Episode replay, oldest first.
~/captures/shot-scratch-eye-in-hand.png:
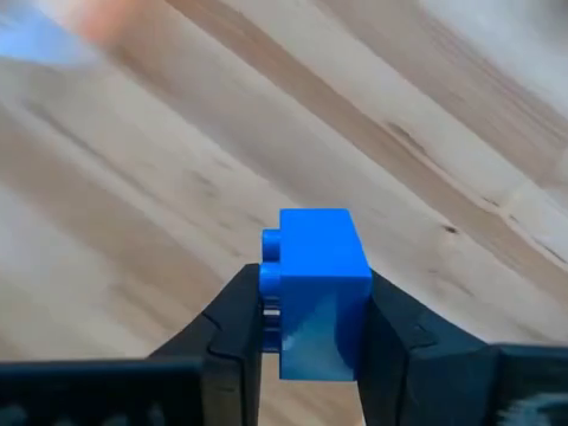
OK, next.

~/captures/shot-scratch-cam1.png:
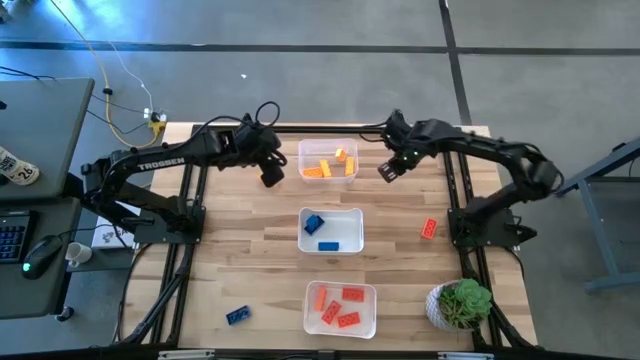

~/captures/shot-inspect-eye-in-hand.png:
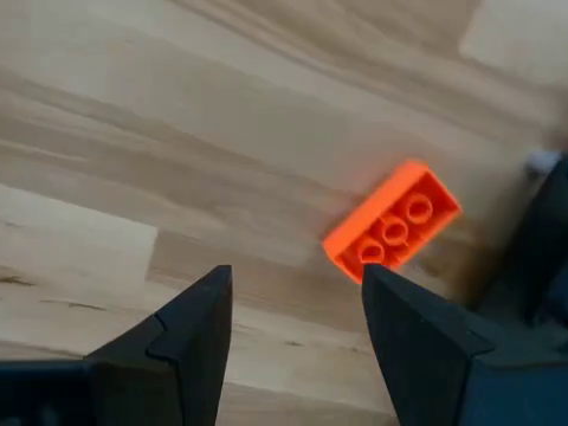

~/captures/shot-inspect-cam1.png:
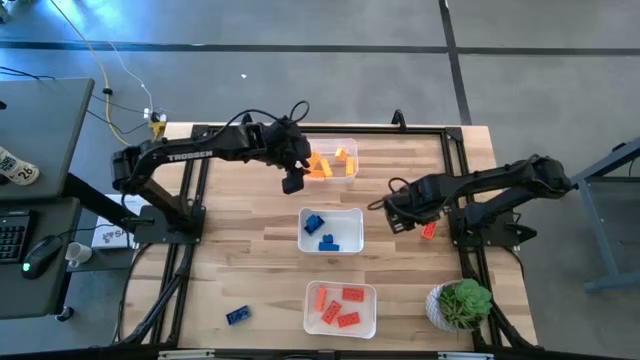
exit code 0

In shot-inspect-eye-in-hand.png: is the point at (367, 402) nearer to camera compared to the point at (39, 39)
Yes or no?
No.
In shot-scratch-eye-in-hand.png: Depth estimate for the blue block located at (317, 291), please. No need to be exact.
83 millimetres.
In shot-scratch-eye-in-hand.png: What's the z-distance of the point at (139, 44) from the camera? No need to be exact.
196 millimetres.
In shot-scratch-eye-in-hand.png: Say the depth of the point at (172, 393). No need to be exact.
35 millimetres.
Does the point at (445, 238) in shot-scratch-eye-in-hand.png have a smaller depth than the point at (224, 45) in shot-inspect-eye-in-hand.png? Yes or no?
No.
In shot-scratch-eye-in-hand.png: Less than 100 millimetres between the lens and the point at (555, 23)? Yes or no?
No.
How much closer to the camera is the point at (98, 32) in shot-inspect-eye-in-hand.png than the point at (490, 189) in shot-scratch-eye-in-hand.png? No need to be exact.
53 millimetres.
